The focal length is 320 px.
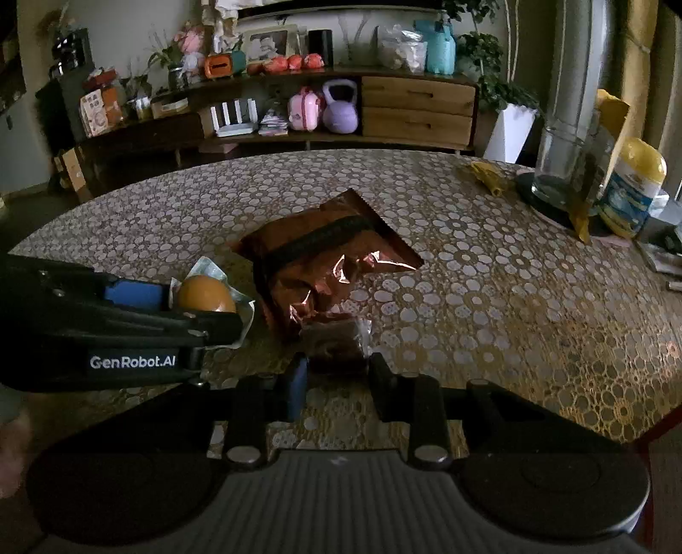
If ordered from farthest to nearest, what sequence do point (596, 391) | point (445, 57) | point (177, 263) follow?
point (445, 57) → point (177, 263) → point (596, 391)

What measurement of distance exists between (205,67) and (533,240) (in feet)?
5.686

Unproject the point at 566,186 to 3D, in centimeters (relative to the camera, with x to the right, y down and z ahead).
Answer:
(24.5, -10.5, 26.6)

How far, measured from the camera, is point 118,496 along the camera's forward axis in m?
0.036

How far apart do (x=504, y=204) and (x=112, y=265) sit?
39.4cm

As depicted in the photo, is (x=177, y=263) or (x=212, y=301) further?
(x=177, y=263)

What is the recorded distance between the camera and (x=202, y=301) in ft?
0.561

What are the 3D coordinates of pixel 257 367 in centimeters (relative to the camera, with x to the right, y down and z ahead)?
(-4.5, 4.7, 17.2)

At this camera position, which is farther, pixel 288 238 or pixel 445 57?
pixel 445 57

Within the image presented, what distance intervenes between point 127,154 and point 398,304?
2.260 m

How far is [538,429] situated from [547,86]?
5.544ft

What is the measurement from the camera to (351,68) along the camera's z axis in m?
1.244

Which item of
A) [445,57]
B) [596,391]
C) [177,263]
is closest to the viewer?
[596,391]

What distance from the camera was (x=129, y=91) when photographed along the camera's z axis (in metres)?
1.532

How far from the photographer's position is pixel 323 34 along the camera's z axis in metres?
1.217

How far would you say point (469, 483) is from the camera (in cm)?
4.6

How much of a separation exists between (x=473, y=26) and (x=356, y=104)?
0.714 meters

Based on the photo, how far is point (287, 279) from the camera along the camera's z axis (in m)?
0.180

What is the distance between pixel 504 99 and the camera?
1.047m

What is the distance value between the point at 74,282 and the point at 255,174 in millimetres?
256

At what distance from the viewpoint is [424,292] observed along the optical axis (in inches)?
8.26

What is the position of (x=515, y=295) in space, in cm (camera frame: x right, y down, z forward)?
(12.7, 0.8, 20.3)
